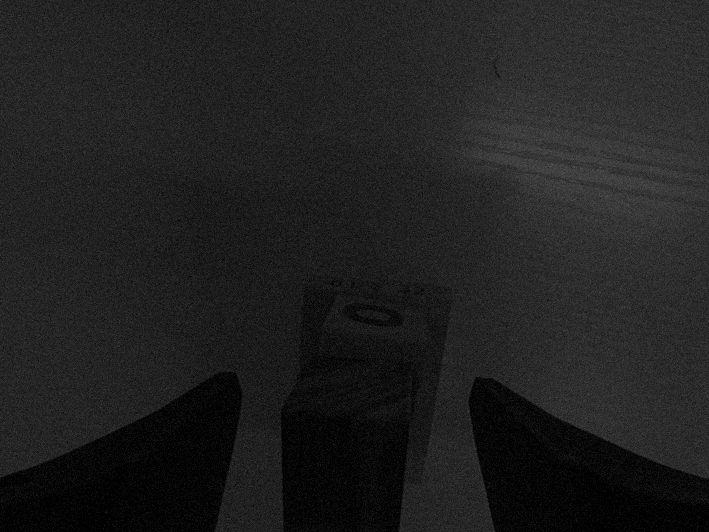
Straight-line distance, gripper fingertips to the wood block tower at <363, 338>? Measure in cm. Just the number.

1.8

